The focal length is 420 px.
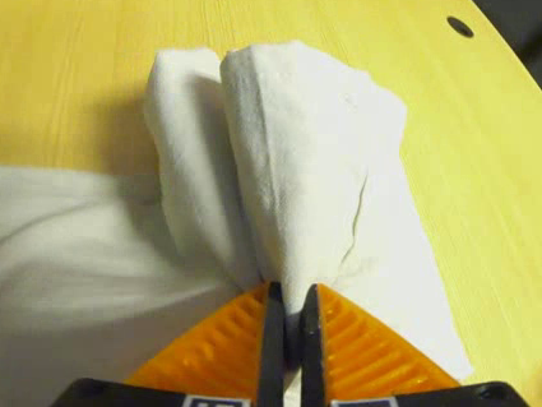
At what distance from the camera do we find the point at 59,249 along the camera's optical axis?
178 millimetres

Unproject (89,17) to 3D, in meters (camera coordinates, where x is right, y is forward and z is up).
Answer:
(-0.160, 0.290, 0.170)

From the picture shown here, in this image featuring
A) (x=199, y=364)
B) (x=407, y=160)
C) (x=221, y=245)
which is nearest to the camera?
(x=199, y=364)

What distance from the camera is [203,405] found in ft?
0.236

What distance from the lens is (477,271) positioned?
0.310 m

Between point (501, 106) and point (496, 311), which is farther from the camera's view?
point (501, 106)

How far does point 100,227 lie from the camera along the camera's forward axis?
7.65 inches

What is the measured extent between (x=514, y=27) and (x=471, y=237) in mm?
614

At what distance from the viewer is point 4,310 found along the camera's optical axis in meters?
0.155

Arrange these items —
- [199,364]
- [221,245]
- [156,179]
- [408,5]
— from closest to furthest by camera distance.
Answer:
[199,364], [221,245], [156,179], [408,5]

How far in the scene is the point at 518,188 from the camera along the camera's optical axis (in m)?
0.388

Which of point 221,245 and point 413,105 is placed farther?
point 413,105

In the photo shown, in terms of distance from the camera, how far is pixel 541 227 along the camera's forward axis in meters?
0.370

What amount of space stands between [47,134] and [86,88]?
0.051 meters

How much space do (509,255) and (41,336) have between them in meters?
0.365

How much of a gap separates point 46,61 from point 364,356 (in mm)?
298

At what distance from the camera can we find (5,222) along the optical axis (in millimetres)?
176

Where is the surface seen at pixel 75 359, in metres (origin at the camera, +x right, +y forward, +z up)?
(-0.088, 0.161, -0.087)

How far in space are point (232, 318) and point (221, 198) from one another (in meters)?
0.062

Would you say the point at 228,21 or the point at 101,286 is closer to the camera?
the point at 101,286

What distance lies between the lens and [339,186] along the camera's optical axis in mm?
156

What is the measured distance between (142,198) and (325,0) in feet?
1.153

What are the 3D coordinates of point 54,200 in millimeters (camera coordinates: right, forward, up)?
(-114, 196, -5)
